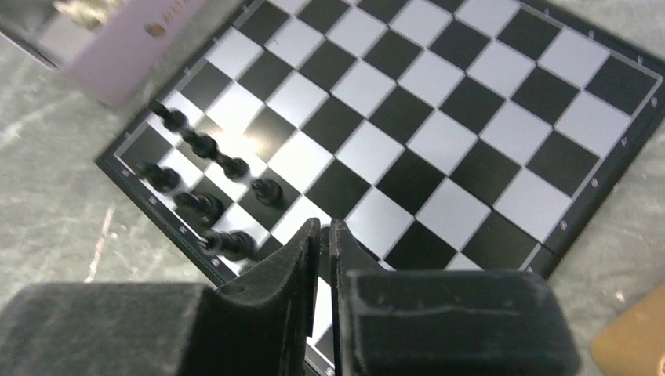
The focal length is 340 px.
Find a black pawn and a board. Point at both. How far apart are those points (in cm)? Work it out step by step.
Black pawn: pixel (267, 188), depth ≈ 21.2 cm
Board: pixel (446, 121), depth ≈ 21.5 cm
Gap in the image plane ≈ 12.1 cm
Depth gap = 21.5 − 21.2 = 0.3 cm
Straight-line distance = √(gap in the image plane² + depth gap²) = √(12.1² + 0.3²) = 12.1 cm
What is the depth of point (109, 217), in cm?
24.9
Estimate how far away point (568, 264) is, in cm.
20.2
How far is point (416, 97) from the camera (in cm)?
22.1
